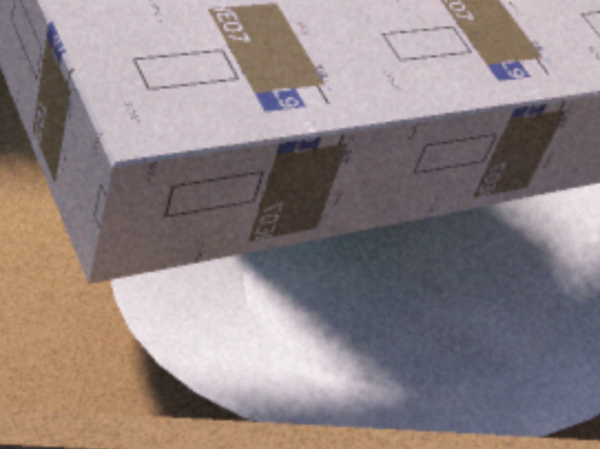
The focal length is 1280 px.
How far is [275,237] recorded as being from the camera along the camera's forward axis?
297mm

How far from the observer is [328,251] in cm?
39.8

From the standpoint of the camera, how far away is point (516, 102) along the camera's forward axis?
0.297 metres

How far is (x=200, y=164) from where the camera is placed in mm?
266
